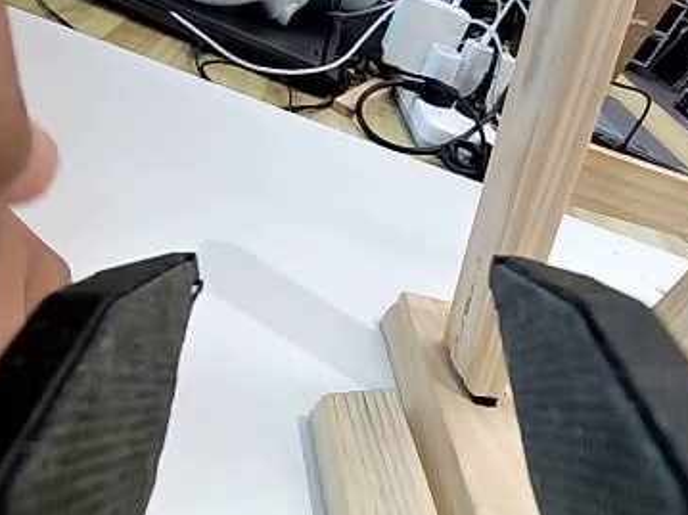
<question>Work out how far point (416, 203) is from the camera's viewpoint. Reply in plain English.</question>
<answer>It's 435 millimeters away.</answer>
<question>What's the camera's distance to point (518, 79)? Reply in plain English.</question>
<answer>It's about 201 millimeters away.</answer>
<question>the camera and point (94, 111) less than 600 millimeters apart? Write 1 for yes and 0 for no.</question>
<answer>1</answer>
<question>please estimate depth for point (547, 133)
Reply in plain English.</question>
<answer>That's 194 millimeters.</answer>
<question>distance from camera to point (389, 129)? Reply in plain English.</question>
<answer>About 553 millimeters.</answer>
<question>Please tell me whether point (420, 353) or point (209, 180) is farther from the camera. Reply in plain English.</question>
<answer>That's point (209, 180).</answer>
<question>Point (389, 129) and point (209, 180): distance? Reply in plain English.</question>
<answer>About 251 millimeters, straight-line.</answer>
